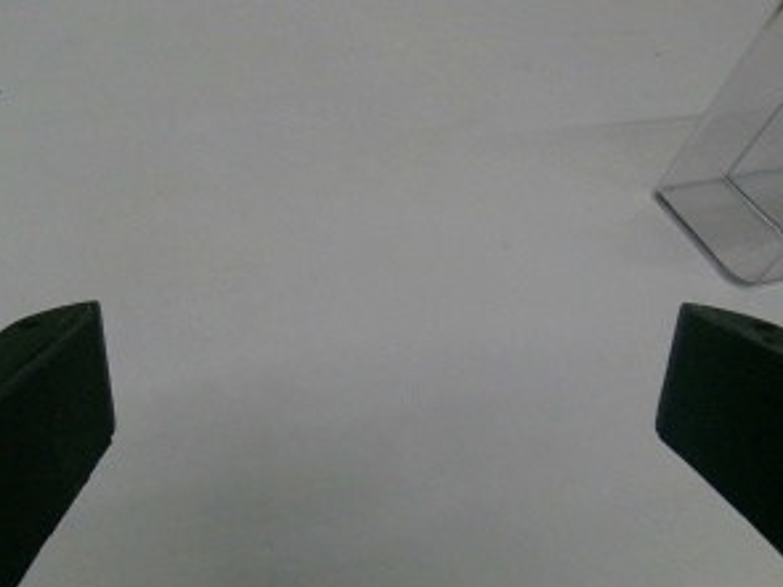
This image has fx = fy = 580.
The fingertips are six centimetres off the work surface.
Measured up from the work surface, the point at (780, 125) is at six centimetres.
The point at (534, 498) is zero centimetres above the work surface.
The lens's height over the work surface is fifteen centimetres.
